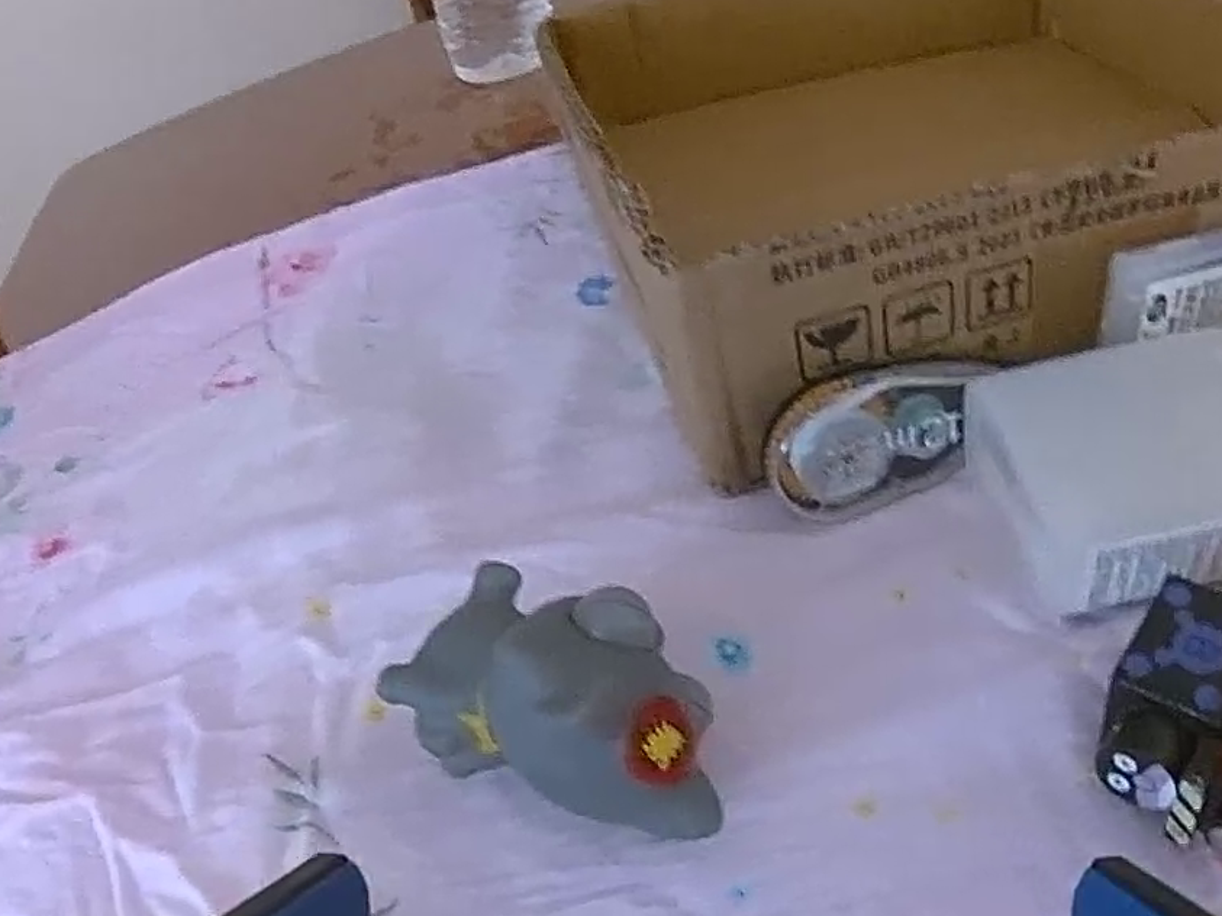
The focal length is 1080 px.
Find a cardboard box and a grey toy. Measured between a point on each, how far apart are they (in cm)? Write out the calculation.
Cardboard box: pixel (860, 155), depth ≈ 39.7 cm
Grey toy: pixel (561, 692), depth ≈ 20.0 cm
Offset across the image ≈ 21.1 cm
Depth offset = 39.7 - 20.0 = 19.7 cm
Total distance = √(offset across the image² + depth offset²) = √(21.1² + 19.7²) = 28.9 cm
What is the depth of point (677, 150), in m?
0.42
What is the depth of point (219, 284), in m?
0.43
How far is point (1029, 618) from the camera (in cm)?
25.9
